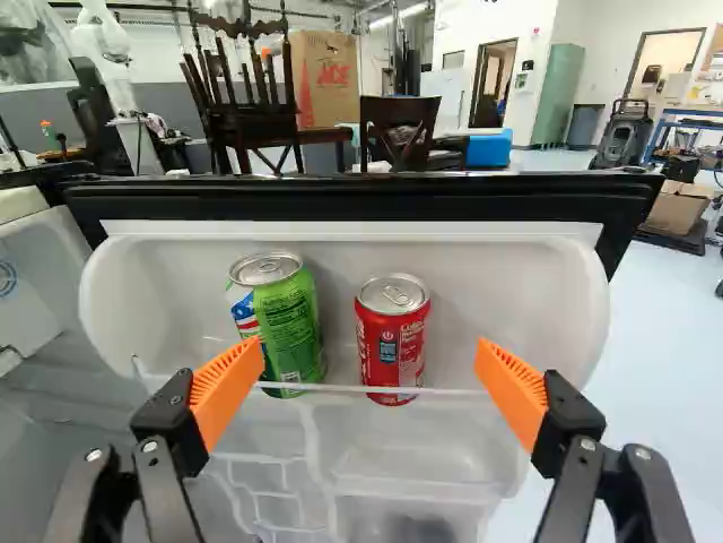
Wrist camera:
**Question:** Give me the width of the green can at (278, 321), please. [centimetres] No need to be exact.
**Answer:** 6 centimetres

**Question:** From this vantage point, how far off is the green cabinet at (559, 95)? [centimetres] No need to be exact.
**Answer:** 538 centimetres

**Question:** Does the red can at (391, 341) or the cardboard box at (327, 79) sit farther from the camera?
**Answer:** the cardboard box

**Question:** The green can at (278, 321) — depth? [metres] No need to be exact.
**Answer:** 0.19 metres

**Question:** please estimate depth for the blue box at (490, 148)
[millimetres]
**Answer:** 3350 millimetres

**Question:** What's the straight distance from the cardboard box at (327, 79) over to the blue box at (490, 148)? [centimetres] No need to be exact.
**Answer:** 222 centimetres

